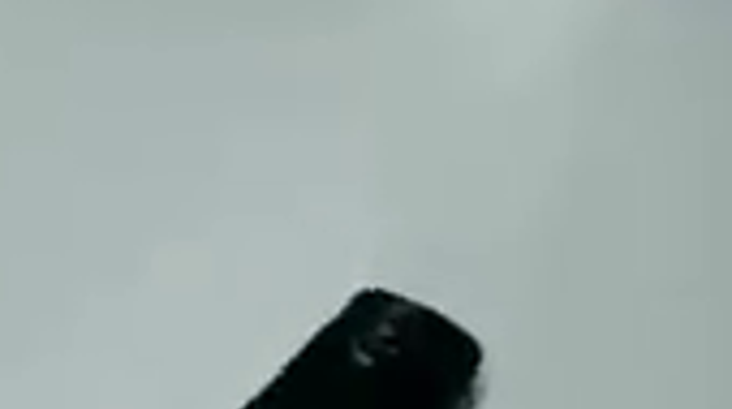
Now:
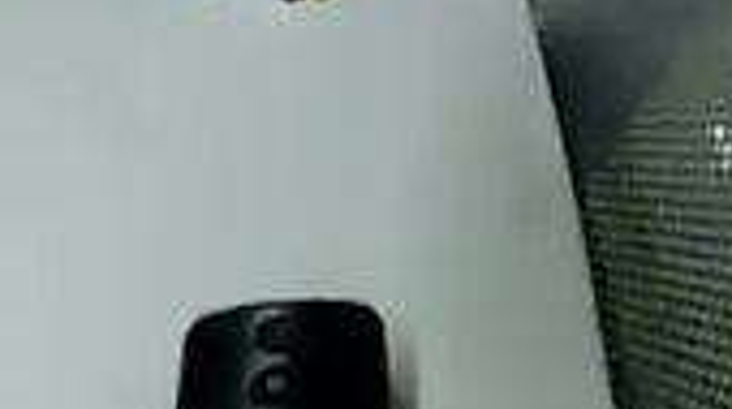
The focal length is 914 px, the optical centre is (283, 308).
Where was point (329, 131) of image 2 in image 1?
out of view
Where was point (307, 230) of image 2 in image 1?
out of view
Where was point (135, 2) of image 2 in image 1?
out of view
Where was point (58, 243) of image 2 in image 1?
out of view
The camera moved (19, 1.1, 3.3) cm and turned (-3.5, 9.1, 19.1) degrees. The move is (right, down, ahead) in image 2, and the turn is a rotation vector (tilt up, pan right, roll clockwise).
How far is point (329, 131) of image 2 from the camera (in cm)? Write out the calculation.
Same point in image 1: out of view, so can't triangulate
Depth by eye ≈ 22.7 cm
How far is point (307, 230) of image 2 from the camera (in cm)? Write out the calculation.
Same point in image 1: out of view, so can't triangulate
Depth by eye ≈ 20.3 cm
